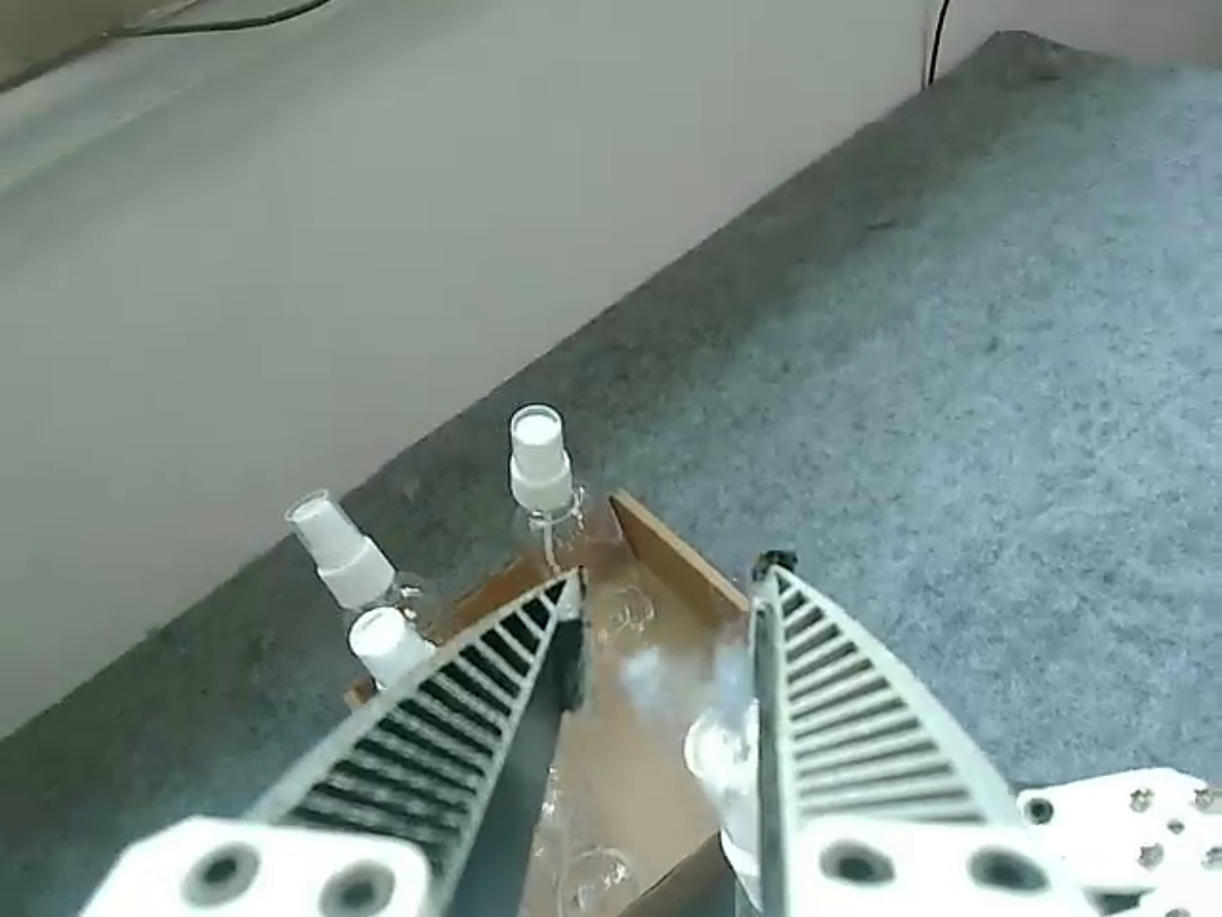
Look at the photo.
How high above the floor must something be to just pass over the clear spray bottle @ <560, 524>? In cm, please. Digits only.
14.4

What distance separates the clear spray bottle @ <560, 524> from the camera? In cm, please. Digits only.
33.1

